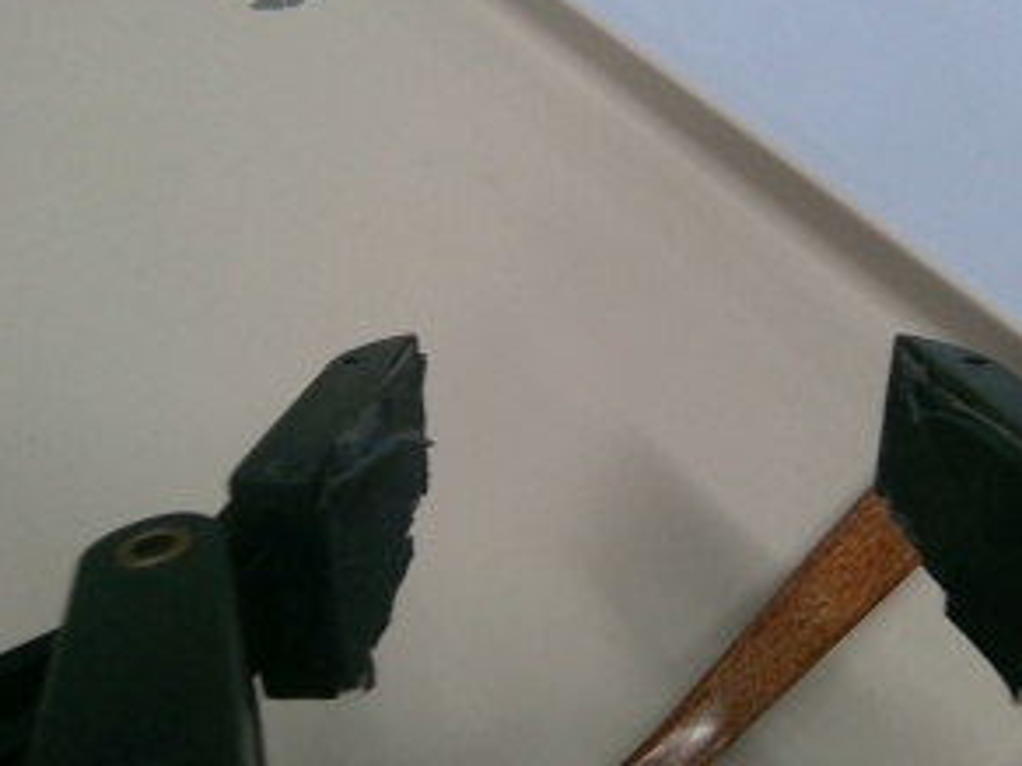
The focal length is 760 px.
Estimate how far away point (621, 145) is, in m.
0.188
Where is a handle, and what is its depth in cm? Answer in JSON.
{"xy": [778, 638], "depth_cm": 13.1}
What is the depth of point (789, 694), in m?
0.128
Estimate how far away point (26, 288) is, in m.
0.165
